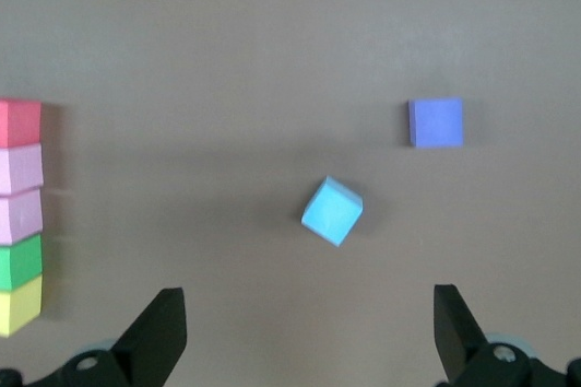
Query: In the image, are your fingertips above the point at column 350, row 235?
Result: No.
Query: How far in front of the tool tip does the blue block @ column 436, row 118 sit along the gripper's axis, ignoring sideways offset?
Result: The blue block @ column 436, row 118 is 38 cm ahead.
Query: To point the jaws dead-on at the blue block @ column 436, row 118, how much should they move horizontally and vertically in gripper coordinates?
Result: Move the gripper 14 cm right and 4 cm up.
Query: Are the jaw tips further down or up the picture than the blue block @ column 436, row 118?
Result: In the picture, the jaw tips appear further down.
